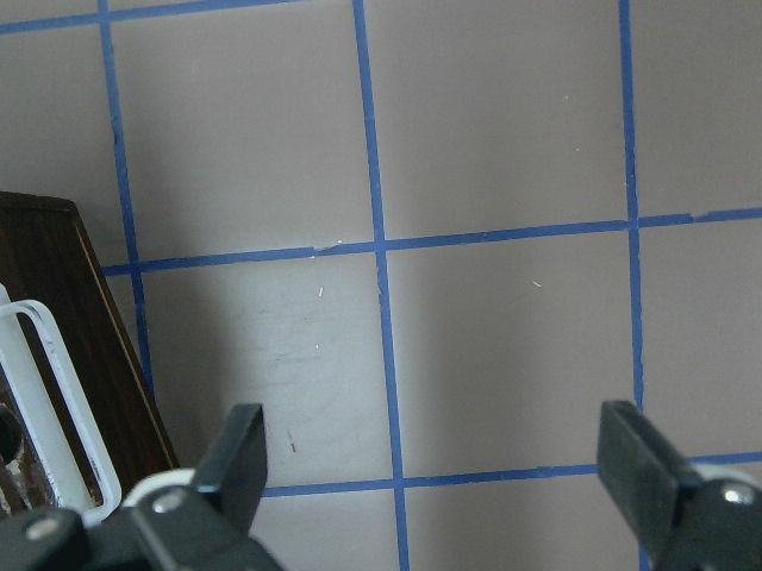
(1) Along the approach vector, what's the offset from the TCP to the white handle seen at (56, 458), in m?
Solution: 0.191
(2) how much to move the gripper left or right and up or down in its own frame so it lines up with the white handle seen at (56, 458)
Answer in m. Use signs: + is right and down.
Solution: (-0.242, 0.123)
